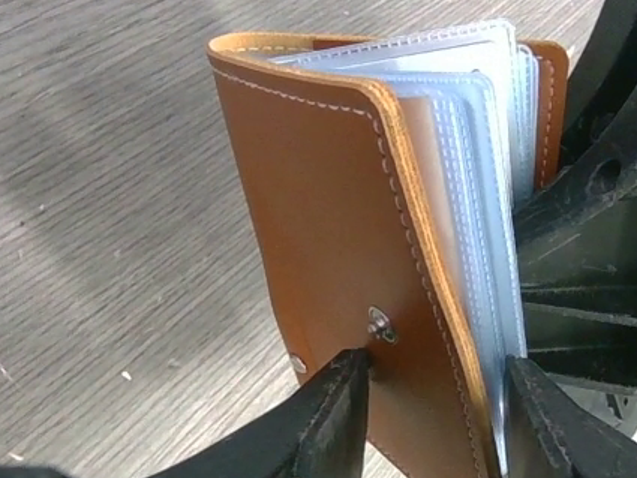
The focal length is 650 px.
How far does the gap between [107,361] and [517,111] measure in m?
0.14

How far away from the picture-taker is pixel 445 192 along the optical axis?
0.11 m

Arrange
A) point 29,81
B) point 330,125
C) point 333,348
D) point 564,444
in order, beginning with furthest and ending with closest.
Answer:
point 29,81 > point 333,348 > point 330,125 > point 564,444

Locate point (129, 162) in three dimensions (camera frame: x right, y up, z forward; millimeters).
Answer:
(-55, 22, 210)

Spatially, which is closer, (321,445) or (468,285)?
(321,445)

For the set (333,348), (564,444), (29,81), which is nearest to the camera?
(564,444)

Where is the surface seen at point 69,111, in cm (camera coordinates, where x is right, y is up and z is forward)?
(-6.8, 3.5, 19.9)

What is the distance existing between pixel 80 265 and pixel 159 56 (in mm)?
69

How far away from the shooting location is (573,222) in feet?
0.45

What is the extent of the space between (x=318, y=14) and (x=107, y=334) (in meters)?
0.14

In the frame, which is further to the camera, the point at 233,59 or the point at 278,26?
the point at 278,26

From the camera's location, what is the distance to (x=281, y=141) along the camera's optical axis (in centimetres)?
13.3

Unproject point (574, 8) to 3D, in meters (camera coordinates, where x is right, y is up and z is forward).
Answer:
(0.159, 0.144, 0.389)

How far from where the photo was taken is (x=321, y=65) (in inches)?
5.01

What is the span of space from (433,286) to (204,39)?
0.14 metres

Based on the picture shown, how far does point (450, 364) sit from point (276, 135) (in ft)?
0.19

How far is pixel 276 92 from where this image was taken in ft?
0.41

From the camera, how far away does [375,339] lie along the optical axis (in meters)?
0.14

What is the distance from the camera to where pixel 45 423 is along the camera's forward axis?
19.1cm

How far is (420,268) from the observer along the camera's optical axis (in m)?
0.12

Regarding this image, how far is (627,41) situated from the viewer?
14.4 cm

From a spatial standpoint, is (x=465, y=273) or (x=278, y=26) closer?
(x=465, y=273)
